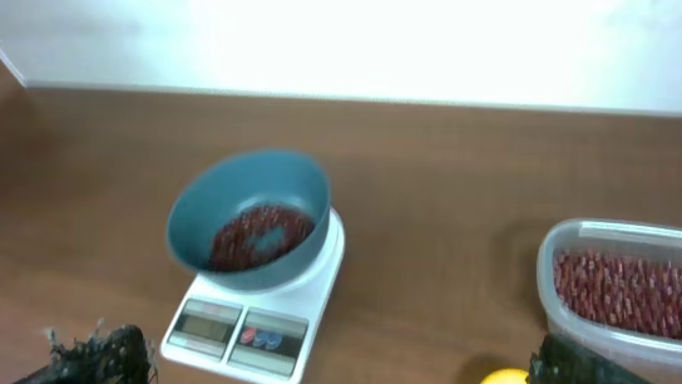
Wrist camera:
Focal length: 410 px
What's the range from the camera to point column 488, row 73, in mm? 607 millimetres or so.
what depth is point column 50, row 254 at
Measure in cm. 54.7 centimetres.
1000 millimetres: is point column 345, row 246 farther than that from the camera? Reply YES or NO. NO
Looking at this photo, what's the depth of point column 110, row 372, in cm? Looks like 8.0 centimetres.
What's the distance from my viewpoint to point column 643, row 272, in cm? It's about 36.1 centimetres away.
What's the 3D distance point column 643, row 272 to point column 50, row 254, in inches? 27.3 inches
